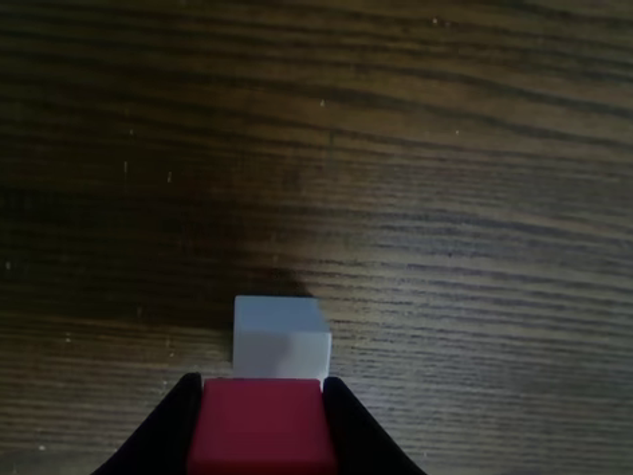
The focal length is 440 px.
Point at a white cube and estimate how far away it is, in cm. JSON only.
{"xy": [282, 338], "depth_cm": 11.2}
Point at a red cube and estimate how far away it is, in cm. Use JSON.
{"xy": [262, 432], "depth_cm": 7.6}
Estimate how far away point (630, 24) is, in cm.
12.5
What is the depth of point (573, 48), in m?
0.126
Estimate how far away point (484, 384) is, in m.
0.149
